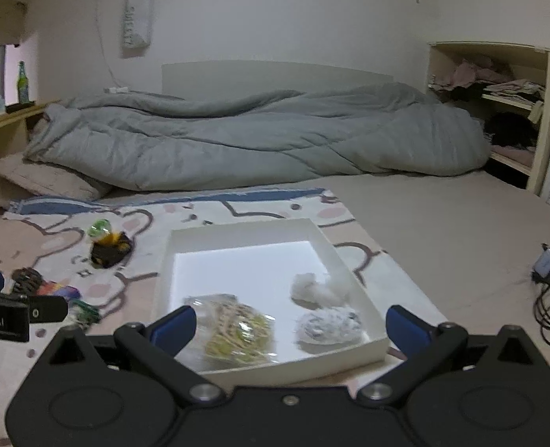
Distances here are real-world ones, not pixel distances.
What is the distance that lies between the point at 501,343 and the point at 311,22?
4.983 feet

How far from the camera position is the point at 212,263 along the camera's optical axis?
513 mm

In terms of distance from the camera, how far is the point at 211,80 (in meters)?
1.232

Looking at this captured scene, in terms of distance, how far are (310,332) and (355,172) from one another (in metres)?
0.760

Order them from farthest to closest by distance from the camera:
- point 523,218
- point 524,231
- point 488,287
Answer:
point 523,218
point 524,231
point 488,287

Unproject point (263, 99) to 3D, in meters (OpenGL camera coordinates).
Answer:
(-0.053, 0.528, -1.180)

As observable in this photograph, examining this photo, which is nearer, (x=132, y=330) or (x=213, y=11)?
(x=132, y=330)

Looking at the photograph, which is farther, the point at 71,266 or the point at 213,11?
the point at 213,11

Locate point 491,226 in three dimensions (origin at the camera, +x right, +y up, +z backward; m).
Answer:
(0.606, -0.001, -0.662)

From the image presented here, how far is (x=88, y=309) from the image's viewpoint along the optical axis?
359 millimetres

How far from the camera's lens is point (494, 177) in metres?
0.993

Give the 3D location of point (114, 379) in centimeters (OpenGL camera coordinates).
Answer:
(-3.8, -3.5, -5.3)

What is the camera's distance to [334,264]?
469 mm

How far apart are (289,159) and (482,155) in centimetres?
85.8

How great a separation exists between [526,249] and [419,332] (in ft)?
2.469

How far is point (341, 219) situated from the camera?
63.0 cm

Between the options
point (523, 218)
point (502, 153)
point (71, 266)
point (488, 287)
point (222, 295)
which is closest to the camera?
point (222, 295)

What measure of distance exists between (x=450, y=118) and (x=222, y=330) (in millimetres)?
1244

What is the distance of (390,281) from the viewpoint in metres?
0.438

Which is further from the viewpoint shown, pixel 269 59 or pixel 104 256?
pixel 269 59

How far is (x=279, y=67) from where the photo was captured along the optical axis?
4.125 feet

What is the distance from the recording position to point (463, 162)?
99.9 centimetres

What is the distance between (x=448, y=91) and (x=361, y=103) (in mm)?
551
